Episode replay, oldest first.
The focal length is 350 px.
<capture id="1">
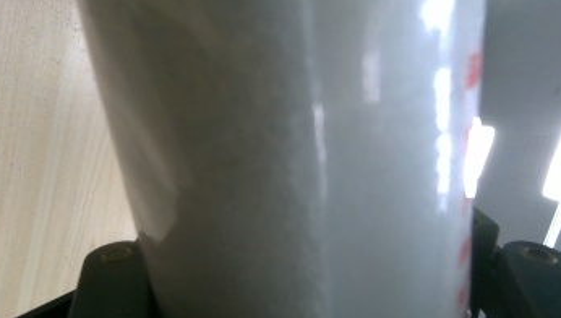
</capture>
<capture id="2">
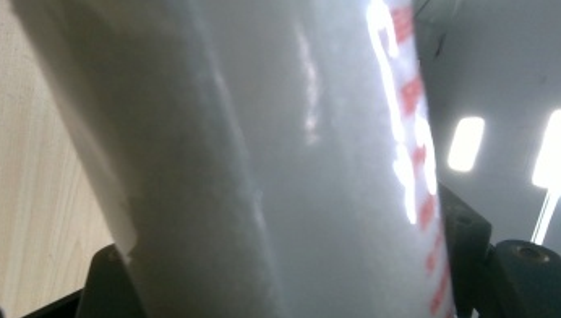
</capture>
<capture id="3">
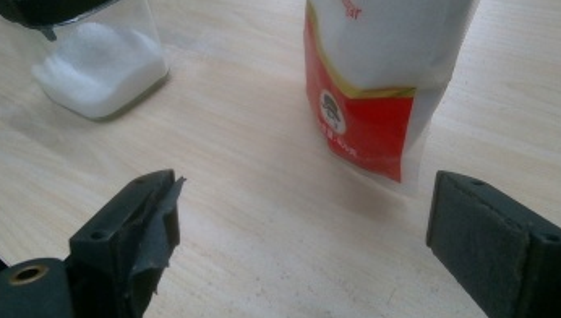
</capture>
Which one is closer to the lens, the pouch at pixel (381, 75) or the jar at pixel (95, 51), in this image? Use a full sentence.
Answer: For the pouch at pixel (381, 75) versus the jar at pixel (95, 51), closer to the camera is the pouch.
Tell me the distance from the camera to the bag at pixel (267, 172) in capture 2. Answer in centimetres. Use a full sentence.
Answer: The camera depth at the bag at pixel (267, 172) in capture 2 is 5.0 cm.
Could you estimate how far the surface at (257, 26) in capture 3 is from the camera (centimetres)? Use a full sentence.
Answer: From where the picture was taken, the surface at (257, 26) in capture 3 is about 31.3 cm away.
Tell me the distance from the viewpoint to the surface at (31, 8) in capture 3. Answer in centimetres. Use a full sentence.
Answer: Seen from the camera, the surface at (31, 8) in capture 3 lies at a depth of 17.2 cm.
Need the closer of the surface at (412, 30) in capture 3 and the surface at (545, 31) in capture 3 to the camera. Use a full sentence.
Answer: Looking at the surface at (412, 30) in capture 3 and the surface at (545, 31) in capture 3, what sits nearer the lens is the surface at (412, 30) in capture 3.
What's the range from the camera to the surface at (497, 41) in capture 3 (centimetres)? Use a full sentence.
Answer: The estimated depth of the surface at (497, 41) in capture 3 from the camera is 27.8 cm.
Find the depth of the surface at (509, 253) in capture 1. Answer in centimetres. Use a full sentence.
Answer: The camera is separated from the surface at (509, 253) in capture 1 by 7.2 cm.
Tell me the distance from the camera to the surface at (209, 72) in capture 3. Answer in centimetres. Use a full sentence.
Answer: As far as I can tell, the surface at (209, 72) in capture 3 is 26.9 cm from the camera.
